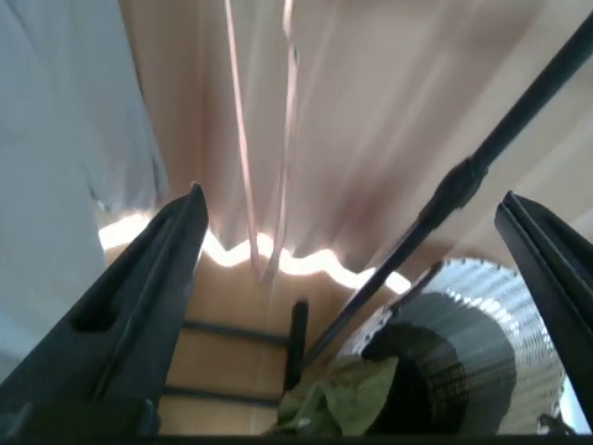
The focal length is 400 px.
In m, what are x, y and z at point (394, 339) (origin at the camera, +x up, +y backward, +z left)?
(-0.300, -1.019, -0.253)

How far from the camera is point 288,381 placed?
3.164ft

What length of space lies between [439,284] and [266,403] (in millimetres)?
484

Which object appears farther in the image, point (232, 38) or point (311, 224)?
point (311, 224)

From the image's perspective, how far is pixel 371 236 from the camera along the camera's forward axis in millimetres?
1094

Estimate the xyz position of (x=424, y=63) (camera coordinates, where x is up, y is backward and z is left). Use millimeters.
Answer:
(262, -652, -212)

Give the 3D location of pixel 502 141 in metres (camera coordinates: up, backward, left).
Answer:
(0.073, -0.348, -0.184)

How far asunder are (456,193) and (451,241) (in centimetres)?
50.4

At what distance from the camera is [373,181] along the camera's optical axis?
3.038ft

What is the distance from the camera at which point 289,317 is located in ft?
3.487

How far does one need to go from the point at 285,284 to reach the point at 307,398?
553 mm

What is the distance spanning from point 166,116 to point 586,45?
67.4cm

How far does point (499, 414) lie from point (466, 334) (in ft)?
0.673

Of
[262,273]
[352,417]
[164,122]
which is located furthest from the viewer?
[262,273]

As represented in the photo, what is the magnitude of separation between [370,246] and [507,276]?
1.284 ft

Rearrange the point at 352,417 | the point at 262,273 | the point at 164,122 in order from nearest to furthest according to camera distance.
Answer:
the point at 352,417, the point at 164,122, the point at 262,273

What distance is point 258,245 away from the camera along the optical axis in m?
1.148

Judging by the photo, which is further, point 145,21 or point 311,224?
point 311,224

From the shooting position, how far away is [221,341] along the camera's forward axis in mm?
987

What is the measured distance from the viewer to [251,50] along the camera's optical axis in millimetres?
649

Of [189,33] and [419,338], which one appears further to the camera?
[419,338]

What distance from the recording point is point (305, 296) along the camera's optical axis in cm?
110.2

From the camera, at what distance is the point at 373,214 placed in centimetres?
104.6
